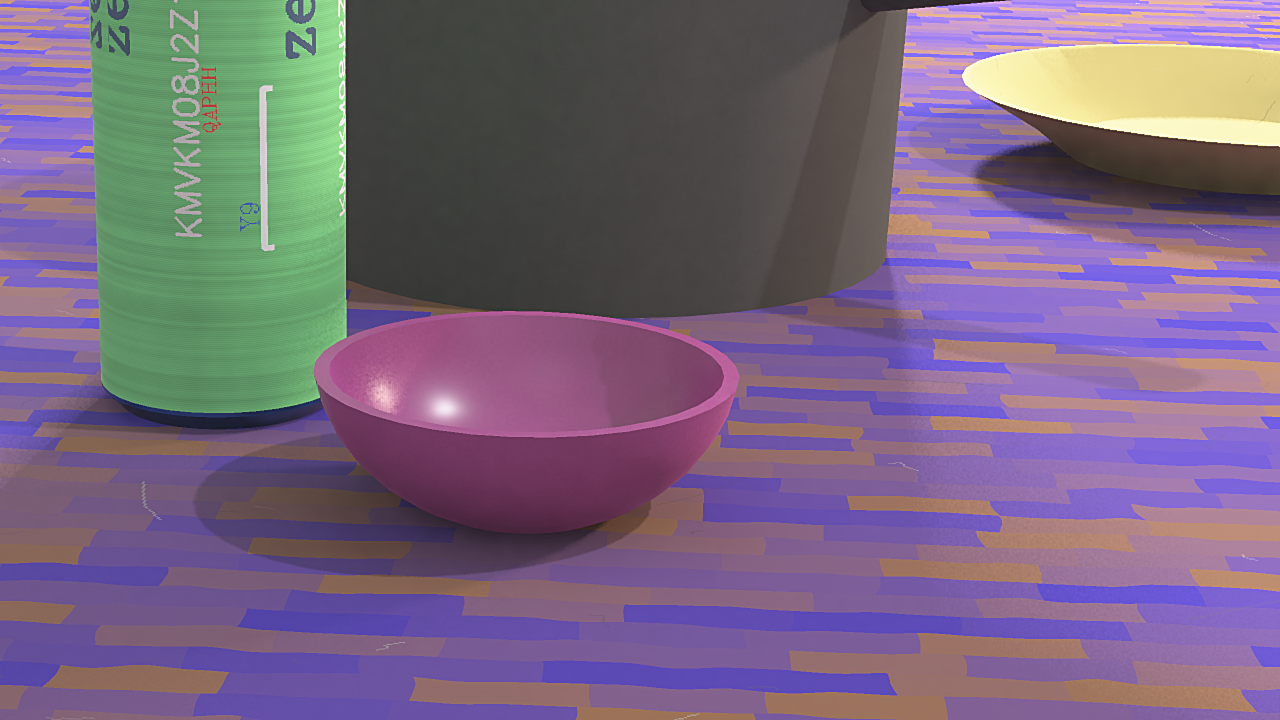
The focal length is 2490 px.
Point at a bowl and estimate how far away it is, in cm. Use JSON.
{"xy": [525, 394], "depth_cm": 51.9}
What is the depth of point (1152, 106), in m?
0.878
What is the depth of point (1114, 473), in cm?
52.0
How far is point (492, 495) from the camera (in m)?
0.455
